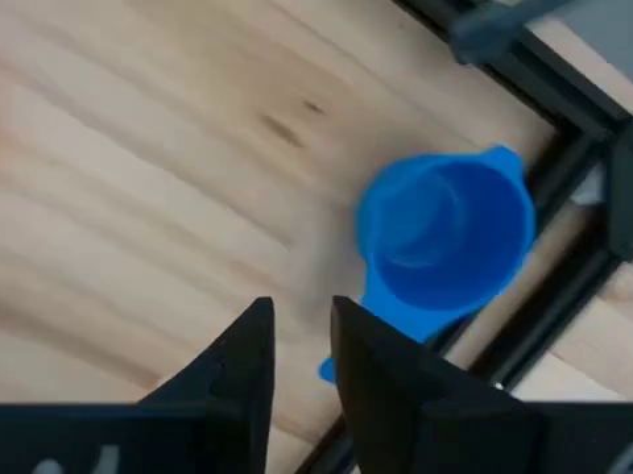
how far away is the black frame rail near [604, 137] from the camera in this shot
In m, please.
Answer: Somewhere near 0.229 metres.
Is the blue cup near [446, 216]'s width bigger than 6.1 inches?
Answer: no
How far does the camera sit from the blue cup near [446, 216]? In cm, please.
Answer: The camera is 24.8 centimetres from the blue cup near [446, 216].
